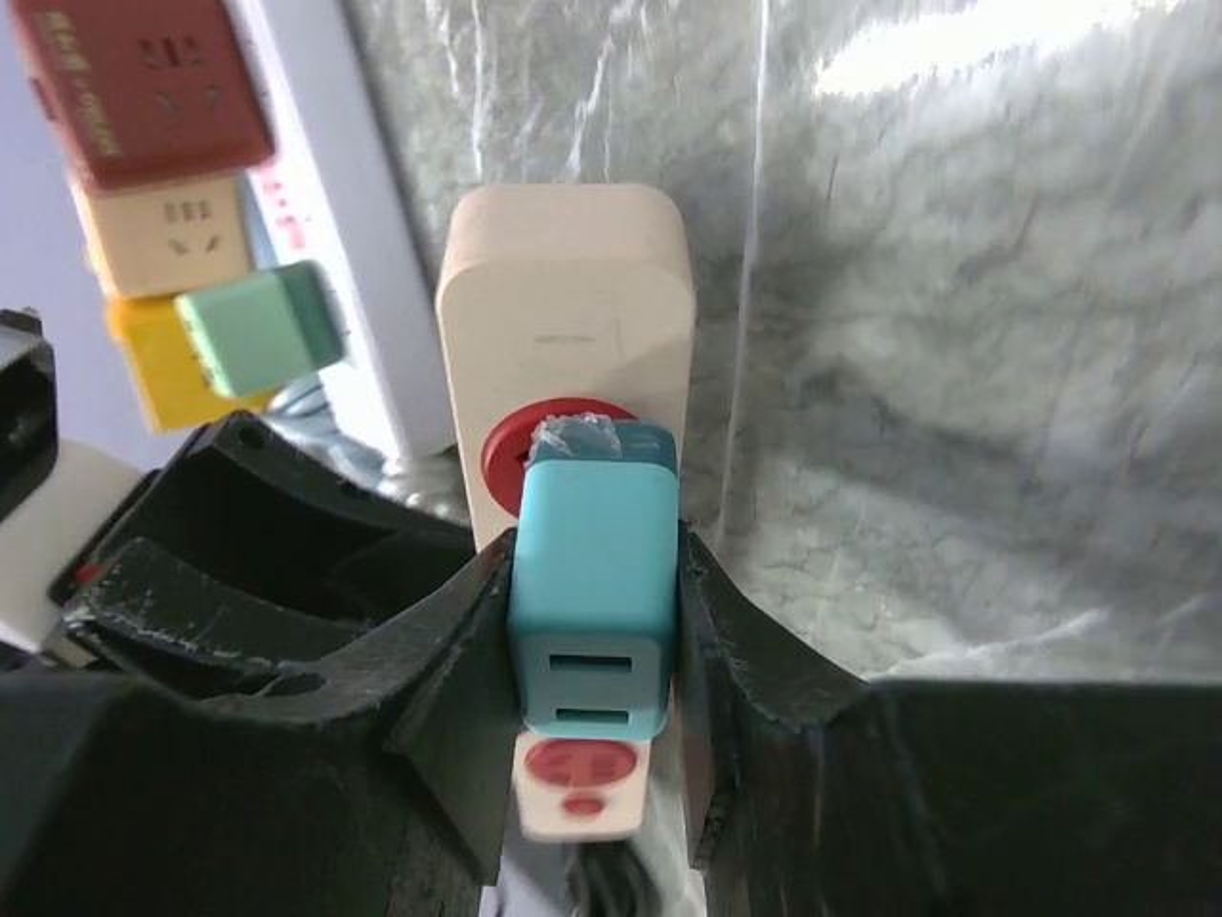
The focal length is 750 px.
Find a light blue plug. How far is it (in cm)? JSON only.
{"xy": [596, 554], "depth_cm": 12.0}
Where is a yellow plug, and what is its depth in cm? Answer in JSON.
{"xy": [176, 392], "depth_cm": 33.9}
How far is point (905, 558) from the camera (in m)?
0.15
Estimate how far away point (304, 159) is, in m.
0.25
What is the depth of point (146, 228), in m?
0.30
